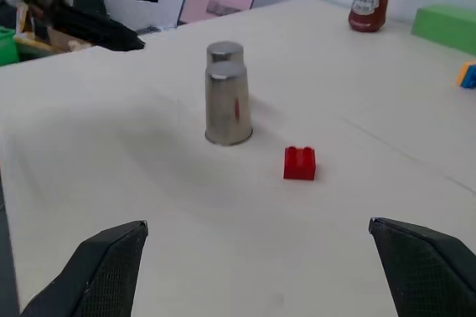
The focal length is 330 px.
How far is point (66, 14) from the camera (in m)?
0.276
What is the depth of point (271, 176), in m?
0.335
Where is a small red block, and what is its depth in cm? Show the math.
Location: (300, 159)
Endpoints: (285, 162), (315, 164)
Size in the image = √((315 − 285)² + (164 − 162)²) = 30 px
Physical size ≈ 2.9 cm
Depth = focal length × physical size ÷ size in the image = 330 × 2.9 ÷ 30 = 31.9 cm
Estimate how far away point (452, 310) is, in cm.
6.6
